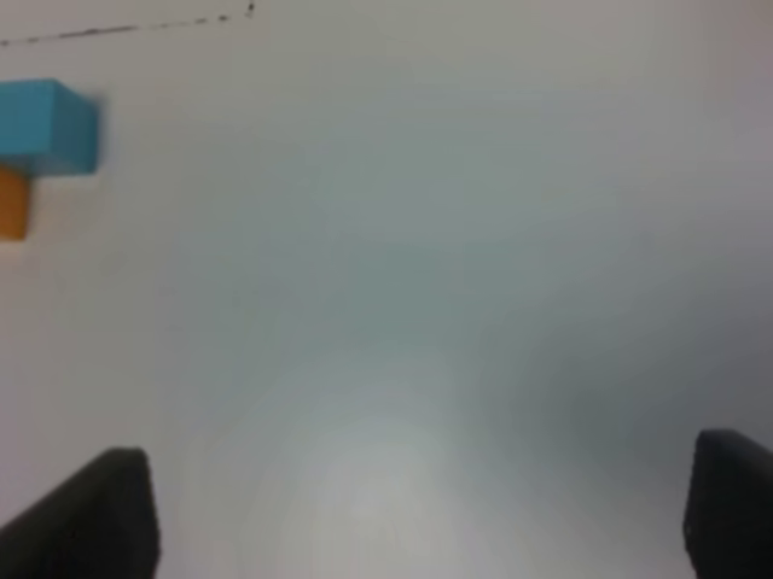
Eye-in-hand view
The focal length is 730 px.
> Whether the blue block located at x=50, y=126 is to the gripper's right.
No
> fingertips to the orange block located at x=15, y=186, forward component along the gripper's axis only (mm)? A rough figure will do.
Around 263 mm
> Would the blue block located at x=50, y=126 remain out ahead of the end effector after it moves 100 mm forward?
Yes
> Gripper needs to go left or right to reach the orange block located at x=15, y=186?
Left
